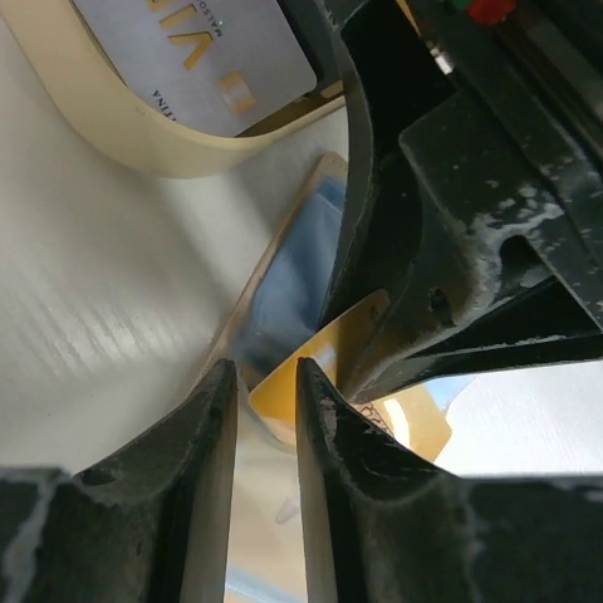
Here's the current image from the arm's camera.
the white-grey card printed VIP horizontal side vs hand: Left.
